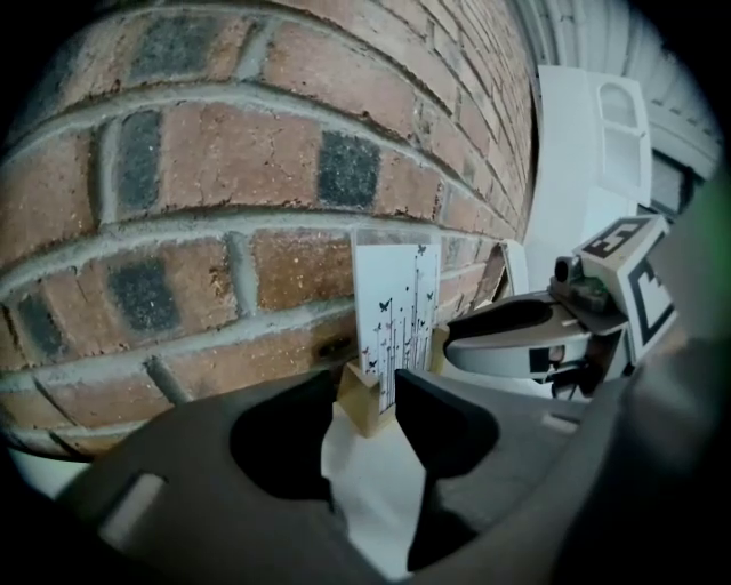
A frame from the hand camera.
Between point (491, 239) and point (339, 330), the object deeper in the scene is point (491, 239).
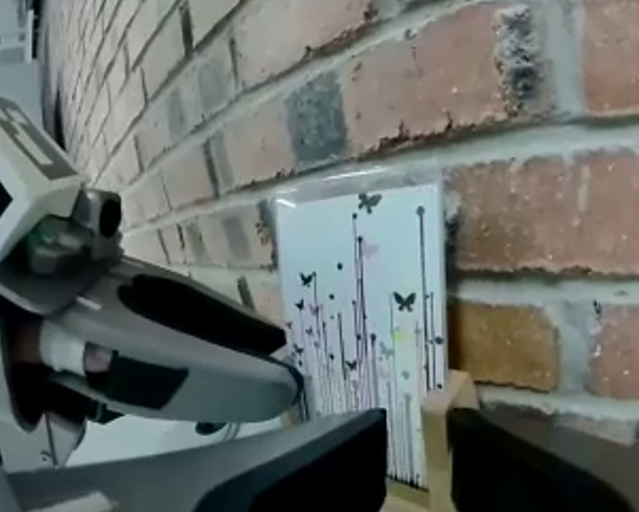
Between point (304, 445) and point (370, 181), the object deeper in the scene is point (370, 181).
